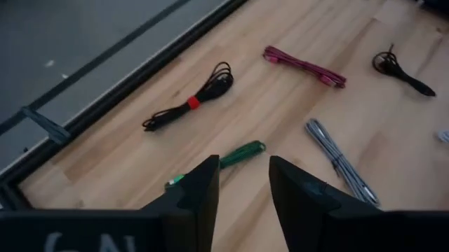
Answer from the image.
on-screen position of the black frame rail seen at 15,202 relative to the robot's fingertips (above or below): below
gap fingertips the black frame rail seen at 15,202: 0.418 metres
